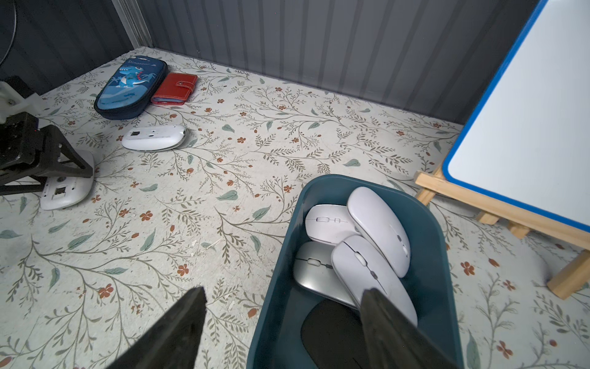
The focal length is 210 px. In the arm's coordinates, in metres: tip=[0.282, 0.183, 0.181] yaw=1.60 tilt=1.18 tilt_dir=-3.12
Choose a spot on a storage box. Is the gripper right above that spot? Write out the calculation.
Storage box: pixel (277, 350)
Going straight down, the gripper lands at: (283, 342)
Gap right in the picture ≈ -0.006 m
Gap up in the picture ≈ -0.006 m
Picture right, in the arm's axes = (cos(yaw), sin(yaw)) = (cos(1.60), sin(1.60)) = (-0.029, 1.000)
Picture up, in the arm's axes = (-sin(yaw), cos(yaw)) = (-1.000, -0.029)
Move = gap right × picture right + gap up × picture up = -0.006 × (-0.029, 1.000) + (-0.006) × (-1.000, -0.029) = (0.006, -0.006) m
New position = tip + move = (0.282, 0.183) + (0.006, -0.006) = (0.288, 0.177) m
Length of the move = √(0.006² + (-0.006)²) = 0.008 m
Lined up (within 0.02 m)? 0.008 < 0.02, so yes
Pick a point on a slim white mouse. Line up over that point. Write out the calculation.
Slim white mouse: pixel (378, 223)
Going straight down, the gripper lands at: (283, 342)
Gap right in the picture ≈ 0.110 m
Gap up in the picture ≈ 0.103 m
Picture right, in the arm's axes = (cos(yaw), sin(yaw)) = (cos(1.60), sin(1.60)) = (-0.029, 1.000)
Picture up, in the arm's axes = (-sin(yaw), cos(yaw)) = (-1.000, -0.029)
Move = gap right × picture right + gap up × picture up = 0.110 × (-0.029, 1.000) + 0.103 × (-1.000, -0.029) = (-0.106, 0.107) m
New position = tip + move = (0.282, 0.183) + (-0.106, 0.107) = (0.176, 0.290) m
Length of the move = √((-0.106)² + 0.107²) = 0.151 m
Lined up before moving (within 0.02 m)? 0.151 ≥ 0.02, so no
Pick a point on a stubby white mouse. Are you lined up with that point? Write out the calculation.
Stubby white mouse: pixel (328, 220)
Going straight down, the gripper lands at: (283, 342)
Gap right in the picture ≈ 0.059 m
Gap up in the picture ≈ 0.122 m
Picture right, in the arm's axes = (cos(yaw), sin(yaw)) = (cos(1.60), sin(1.60)) = (-0.029, 1.000)
Picture up, in the arm's axes = (-sin(yaw), cos(yaw)) = (-1.000, -0.029)
Move = gap right × picture right + gap up × picture up = 0.059 × (-0.029, 1.000) + 0.122 × (-1.000, -0.029) = (-0.124, 0.055) m
New position = tip + move = (0.282, 0.183) + (-0.124, 0.055) = (0.158, 0.238) m
Length of the move = √((-0.124)² + 0.055²) = 0.136 m
Lined up (within 0.02 m)? 0.136 ≥ 0.02, so no
